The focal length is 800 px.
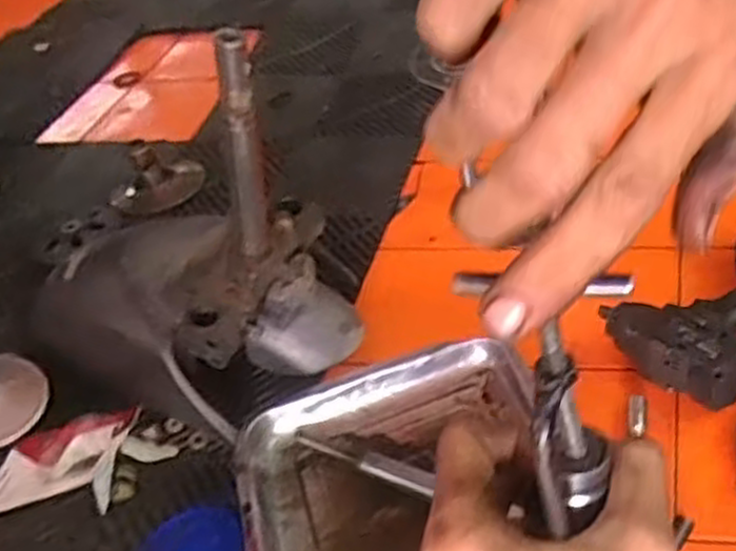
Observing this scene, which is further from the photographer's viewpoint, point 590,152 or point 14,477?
point 14,477

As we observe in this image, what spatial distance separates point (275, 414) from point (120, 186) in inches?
24.43

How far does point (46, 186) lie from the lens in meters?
1.46

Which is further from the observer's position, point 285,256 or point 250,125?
point 285,256

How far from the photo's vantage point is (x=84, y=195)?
4.631 feet

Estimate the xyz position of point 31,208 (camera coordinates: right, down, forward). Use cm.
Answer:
(-49.1, -10.3, 142.4)

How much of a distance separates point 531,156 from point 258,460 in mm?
717

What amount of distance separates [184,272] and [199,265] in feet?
0.06

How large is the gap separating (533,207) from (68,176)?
1.38 m

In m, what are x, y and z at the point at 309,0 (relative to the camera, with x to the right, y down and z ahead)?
(-0.109, -0.606, 1.865)

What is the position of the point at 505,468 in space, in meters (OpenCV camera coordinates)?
(0.053, 0.074, 0.303)

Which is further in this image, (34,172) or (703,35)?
(34,172)

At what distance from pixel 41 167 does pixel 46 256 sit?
31.8 centimetres

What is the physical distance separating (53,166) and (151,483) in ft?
2.51

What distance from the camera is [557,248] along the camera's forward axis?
0.19 metres

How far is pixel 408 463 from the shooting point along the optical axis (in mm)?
807

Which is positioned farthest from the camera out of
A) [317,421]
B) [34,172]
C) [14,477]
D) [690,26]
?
[34,172]

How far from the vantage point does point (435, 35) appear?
0.20 m

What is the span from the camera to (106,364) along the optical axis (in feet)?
3.18

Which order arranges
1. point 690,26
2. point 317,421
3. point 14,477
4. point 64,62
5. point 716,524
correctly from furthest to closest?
point 64,62 → point 14,477 → point 317,421 → point 716,524 → point 690,26

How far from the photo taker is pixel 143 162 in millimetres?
1313

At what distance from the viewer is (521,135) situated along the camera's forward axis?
0.18m

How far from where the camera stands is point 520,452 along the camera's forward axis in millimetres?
300
